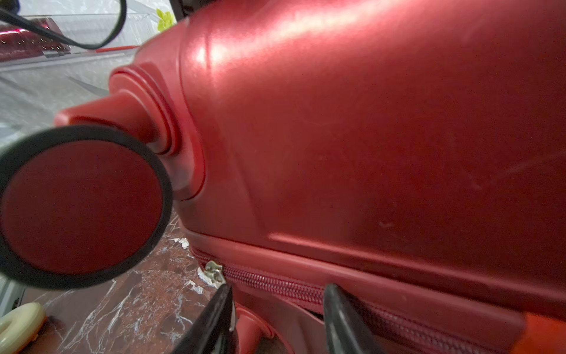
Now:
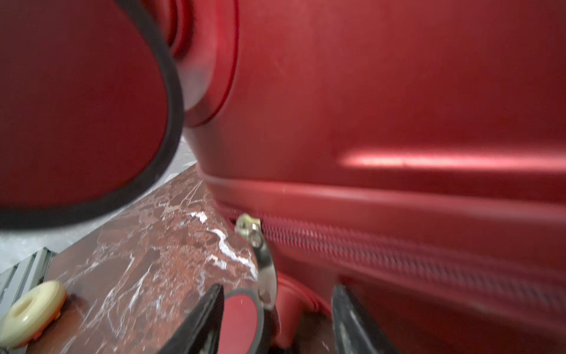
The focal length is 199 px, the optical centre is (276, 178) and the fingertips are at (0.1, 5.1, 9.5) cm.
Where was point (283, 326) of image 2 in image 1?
[242, 347]
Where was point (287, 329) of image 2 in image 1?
[246, 346]
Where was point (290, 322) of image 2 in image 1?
[249, 344]
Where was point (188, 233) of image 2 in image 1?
[170, 259]
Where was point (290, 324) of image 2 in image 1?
[249, 345]
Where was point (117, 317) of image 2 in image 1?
[96, 339]
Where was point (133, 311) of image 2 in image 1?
[112, 333]
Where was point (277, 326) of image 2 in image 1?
[237, 347]
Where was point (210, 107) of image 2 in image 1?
[192, 192]
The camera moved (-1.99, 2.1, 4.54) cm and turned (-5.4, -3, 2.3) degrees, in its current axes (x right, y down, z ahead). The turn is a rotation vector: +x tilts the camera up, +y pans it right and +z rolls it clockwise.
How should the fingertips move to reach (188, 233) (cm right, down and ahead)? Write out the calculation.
Match in image 1: (170, 259)
Lens distortion: small
Corrected for the turn = (170, 259) rotated by (5.4, 3, -2.3) degrees = (189, 240)
Disparity in y = 240 − 233 = 7 px, too small to triangulate
Depth by eye ≈ 30.9 cm
Right of the camera ≈ -13.6 cm
Down from the camera ≈ 8.0 cm
Offset = (right, down, depth) − fingertips = (-13.6, 8.0, 30.9) − (0.1, 5.1, 9.5) = (-13.7, 2.9, 21.4) cm
Would the fingertips close on that exact spot? no
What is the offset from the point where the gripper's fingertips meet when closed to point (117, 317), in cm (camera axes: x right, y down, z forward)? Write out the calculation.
Match in image 1: (96, 339)
Lens distortion: small, but non-square pixels can throw off triangulation
Depth by eye ≈ 23.0 cm
Right of the camera ≈ -18.4 cm
Down from the camera ≈ 15.1 cm
Offset = (right, down, depth) − fingertips = (-18.4, 15.1, 23.0) − (0.1, 5.1, 9.5) = (-18.5, 10.0, 13.5) cm
Would the fingertips close on that exact spot? no
